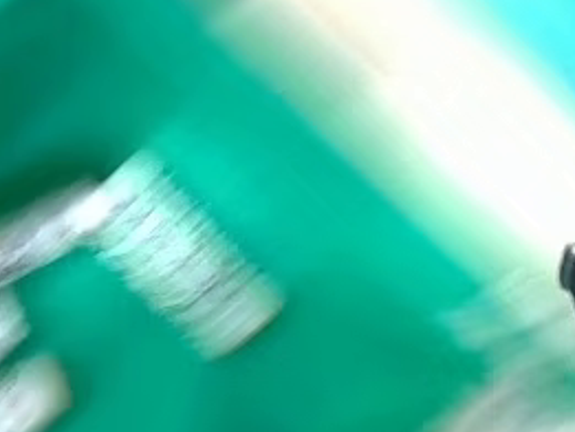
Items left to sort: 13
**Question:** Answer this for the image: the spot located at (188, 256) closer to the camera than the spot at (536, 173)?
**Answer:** Yes

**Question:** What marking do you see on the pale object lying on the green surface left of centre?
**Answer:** Thin dark streaks or stripes

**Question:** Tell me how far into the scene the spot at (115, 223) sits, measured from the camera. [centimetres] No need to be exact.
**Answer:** 19

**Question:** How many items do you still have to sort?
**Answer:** I still have 13 items to sort.

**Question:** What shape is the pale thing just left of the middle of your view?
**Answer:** It looks roughly rectangular, like a blurred block.

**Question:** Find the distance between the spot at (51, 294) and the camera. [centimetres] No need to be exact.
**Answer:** 19

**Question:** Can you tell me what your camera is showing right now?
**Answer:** It's a very blurry view of a green surface with several whitish objects on it and a bright white band running across the upper right.

